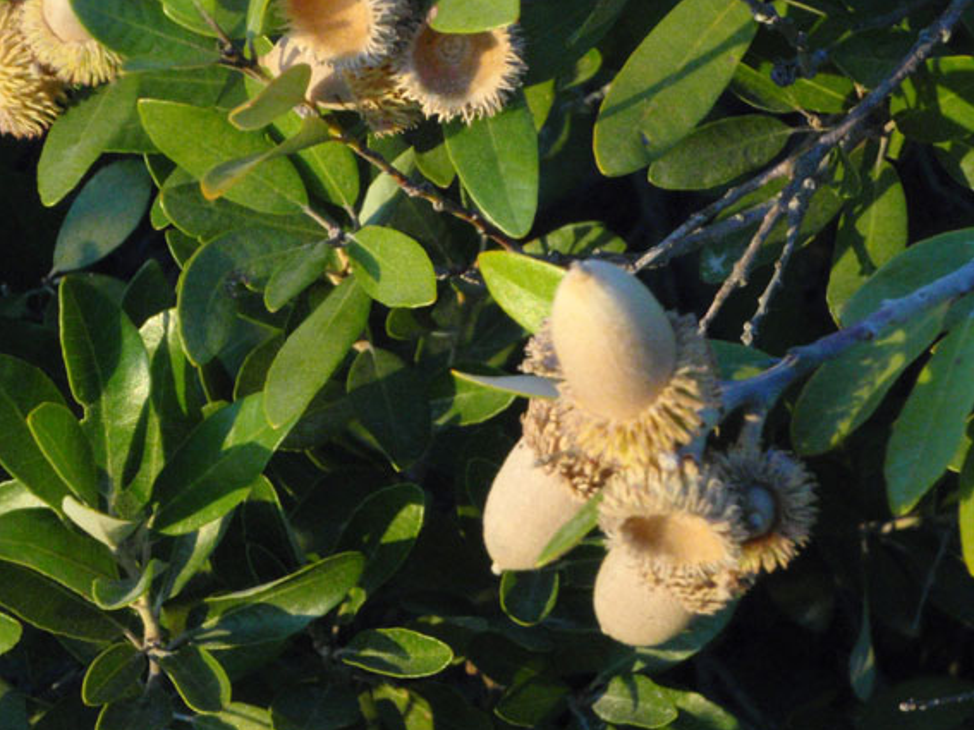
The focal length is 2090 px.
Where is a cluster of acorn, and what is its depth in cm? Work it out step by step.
Position in the image: (641, 462)
Opposite edges: (559, 287), (713, 610)
Span in pixels = √((713 - 559)² + (610 - 287)²) = 358 px
Actual span ≈ 5.3 cm
Distance from the camera = focal length × actual span / span in pixels = 2090 × 5.3 / 358 = 30.9 cm
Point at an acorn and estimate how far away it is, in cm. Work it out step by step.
Position in the image: (626, 366)
Opposite edges: (564, 277), (681, 444)
Span in pixels = √((681 - 564)² + (444 - 277)²) = 204 px
Actual span ≈ 2.9 cm
Distance from the camera = focal length × actual span / span in pixels = 2090 × 2.9 / 204 = 29.7 cm
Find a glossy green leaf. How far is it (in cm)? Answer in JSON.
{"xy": [935, 416], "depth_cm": 31.1}
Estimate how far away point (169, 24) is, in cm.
35.1
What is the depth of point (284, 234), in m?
0.394
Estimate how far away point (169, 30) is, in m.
0.350
